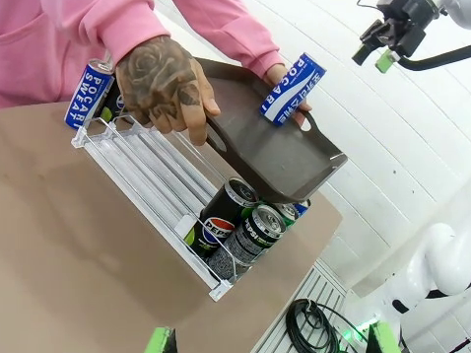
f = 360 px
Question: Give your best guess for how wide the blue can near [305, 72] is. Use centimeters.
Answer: Around 5.0 cm, I'd say.

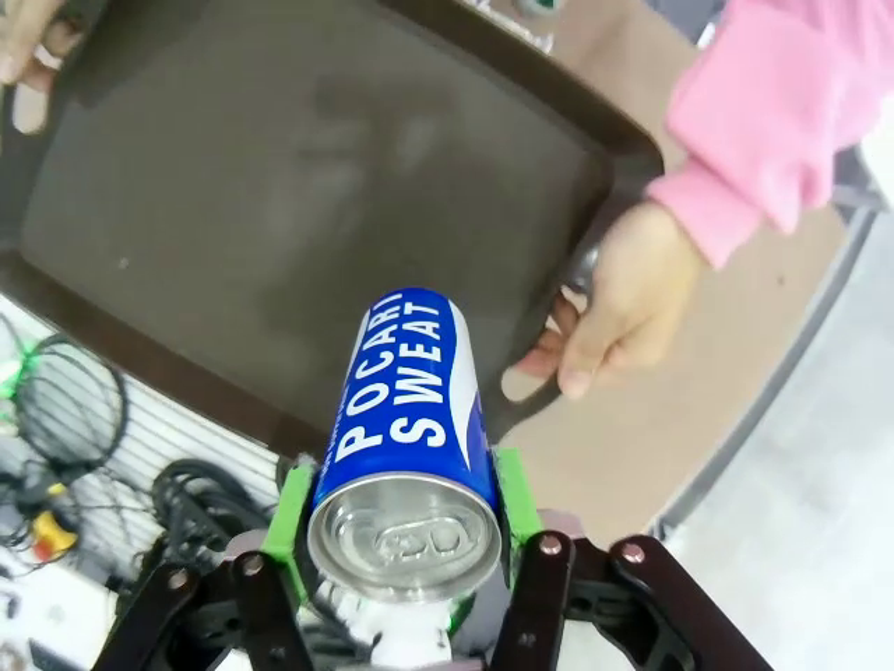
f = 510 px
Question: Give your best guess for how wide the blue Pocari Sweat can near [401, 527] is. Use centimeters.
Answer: Around 4.3 cm, I'd say.

